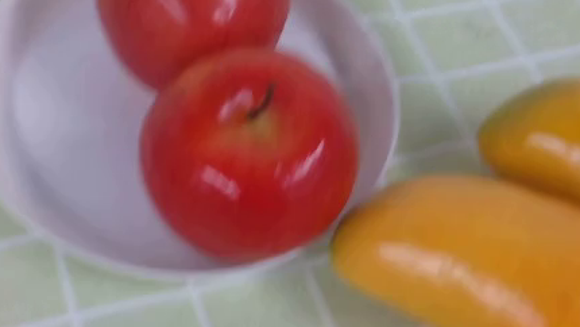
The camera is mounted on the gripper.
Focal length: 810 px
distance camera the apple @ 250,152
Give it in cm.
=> 27.3 cm
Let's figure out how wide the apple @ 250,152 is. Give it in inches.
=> 3.0 in
